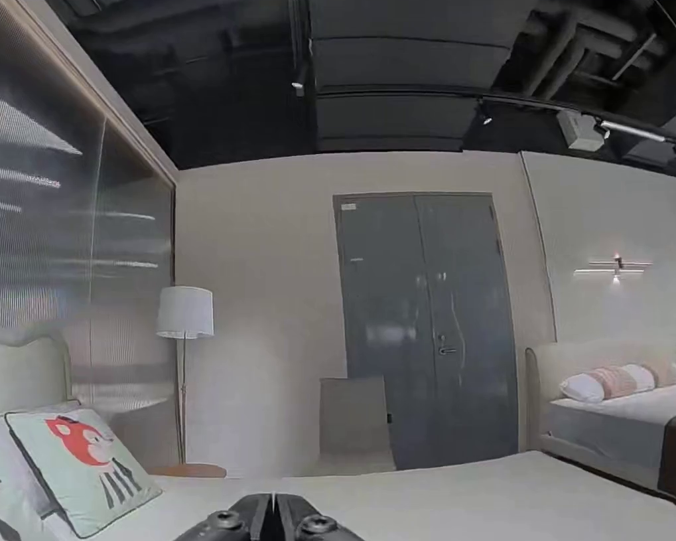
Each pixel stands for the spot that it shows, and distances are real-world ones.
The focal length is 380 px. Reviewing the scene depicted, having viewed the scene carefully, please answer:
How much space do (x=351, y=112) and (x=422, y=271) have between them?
1396mm

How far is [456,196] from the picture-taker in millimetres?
3310

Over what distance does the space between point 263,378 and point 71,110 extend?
90.26 inches

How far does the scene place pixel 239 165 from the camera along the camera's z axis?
3300 millimetres

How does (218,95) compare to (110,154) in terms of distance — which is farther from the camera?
(218,95)

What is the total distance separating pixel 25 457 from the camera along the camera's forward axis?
683 millimetres

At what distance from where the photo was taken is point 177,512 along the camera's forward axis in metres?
0.849

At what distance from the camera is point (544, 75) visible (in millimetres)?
3121

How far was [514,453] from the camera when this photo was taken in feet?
9.145

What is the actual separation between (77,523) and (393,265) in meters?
2.808

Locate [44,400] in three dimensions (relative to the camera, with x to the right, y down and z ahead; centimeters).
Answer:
(-112.6, 46.2, 108.6)

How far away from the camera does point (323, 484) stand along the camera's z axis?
44.81 inches

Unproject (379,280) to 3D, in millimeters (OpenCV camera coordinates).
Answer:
(342, 76, 3089)

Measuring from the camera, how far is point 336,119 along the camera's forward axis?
292.4cm

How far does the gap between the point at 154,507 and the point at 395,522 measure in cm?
71.3

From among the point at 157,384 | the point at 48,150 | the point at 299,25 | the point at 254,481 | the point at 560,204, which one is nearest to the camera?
the point at 254,481

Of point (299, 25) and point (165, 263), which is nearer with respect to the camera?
point (299, 25)

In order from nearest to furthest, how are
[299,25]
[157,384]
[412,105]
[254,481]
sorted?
1. [254,481]
2. [299,25]
3. [157,384]
4. [412,105]

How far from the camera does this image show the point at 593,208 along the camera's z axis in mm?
3357

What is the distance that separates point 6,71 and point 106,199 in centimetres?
103.1

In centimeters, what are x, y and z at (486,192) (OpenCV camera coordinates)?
(137.3, -75.2, 334.0)

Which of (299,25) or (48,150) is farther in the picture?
(299,25)

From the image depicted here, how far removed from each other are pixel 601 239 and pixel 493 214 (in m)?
1.251
